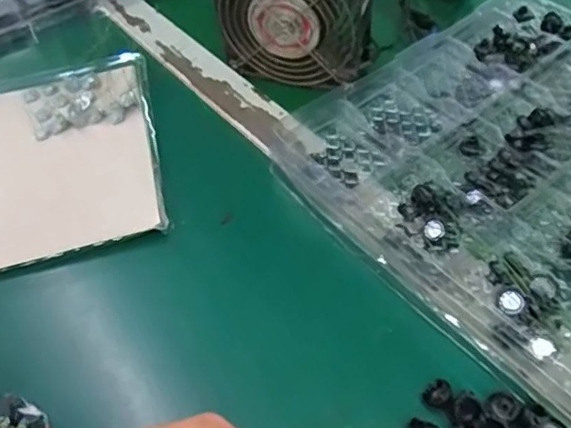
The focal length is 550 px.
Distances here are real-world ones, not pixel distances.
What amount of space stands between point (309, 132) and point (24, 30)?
1.101 feet

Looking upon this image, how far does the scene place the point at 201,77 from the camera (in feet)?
1.57

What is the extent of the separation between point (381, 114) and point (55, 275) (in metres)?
0.26

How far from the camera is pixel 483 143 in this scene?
380mm

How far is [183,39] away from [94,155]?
14.8 centimetres

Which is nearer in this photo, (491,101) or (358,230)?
(358,230)

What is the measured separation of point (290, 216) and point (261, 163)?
5.0 cm

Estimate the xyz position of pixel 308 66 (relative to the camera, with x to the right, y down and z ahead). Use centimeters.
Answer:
(1.9, -12.4, 45.6)

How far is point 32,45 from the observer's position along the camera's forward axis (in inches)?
20.84

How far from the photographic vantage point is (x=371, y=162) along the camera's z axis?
1.234 ft

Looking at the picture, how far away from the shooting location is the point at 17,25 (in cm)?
52.4

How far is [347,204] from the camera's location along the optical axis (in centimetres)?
36.6

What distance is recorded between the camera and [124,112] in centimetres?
43.9

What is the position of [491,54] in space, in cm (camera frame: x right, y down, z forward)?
(16.7, -13.0, 44.9)

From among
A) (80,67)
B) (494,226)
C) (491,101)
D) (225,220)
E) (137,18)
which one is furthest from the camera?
(137,18)

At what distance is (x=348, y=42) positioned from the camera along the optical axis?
41.3 centimetres

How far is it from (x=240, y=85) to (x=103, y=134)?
0.397ft

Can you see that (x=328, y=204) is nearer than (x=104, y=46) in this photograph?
Yes

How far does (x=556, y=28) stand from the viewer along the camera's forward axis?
0.46 m

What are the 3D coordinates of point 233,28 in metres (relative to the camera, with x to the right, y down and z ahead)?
(-0.044, -0.157, 0.458)

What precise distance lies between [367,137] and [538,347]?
17.4 cm

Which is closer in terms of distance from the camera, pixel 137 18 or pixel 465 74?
pixel 465 74

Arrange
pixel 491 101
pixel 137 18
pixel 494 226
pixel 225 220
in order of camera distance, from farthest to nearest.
pixel 137 18 > pixel 491 101 > pixel 225 220 > pixel 494 226
